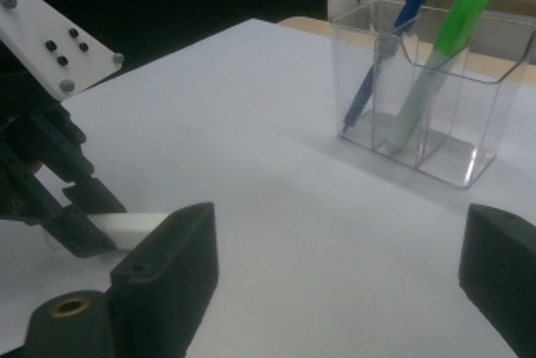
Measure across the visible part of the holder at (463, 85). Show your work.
Actual size ≈ 12.8 cm
Opposite edges: (335, 78), (510, 107)
Apparent size = √((510 − 335)² + (107 − 78)²) = 177 px
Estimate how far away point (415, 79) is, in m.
0.242
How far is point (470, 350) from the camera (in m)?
0.188
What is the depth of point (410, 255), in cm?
23.3
